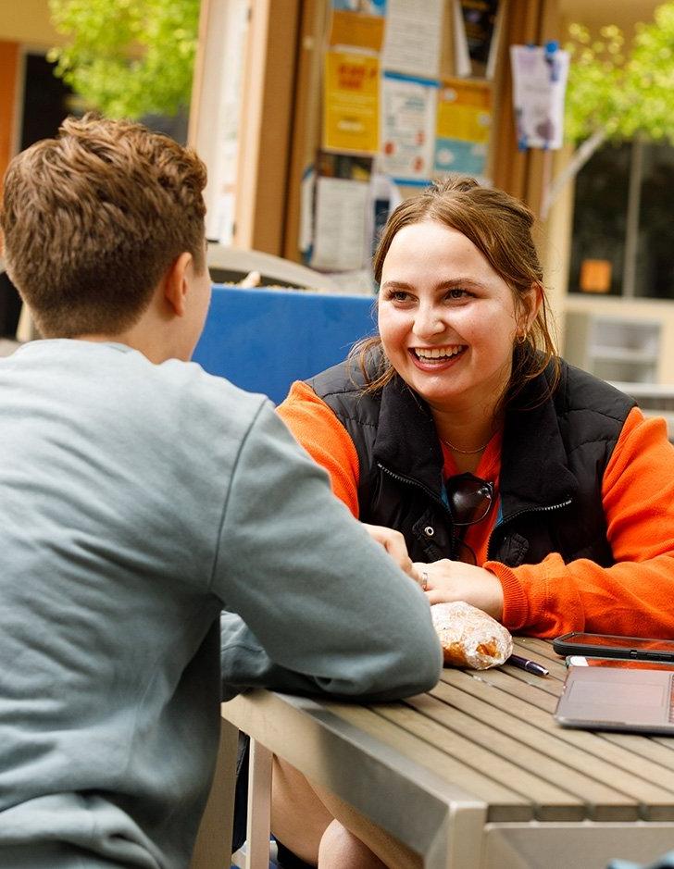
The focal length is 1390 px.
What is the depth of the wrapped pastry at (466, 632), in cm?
174.1
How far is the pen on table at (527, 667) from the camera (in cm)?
176.3
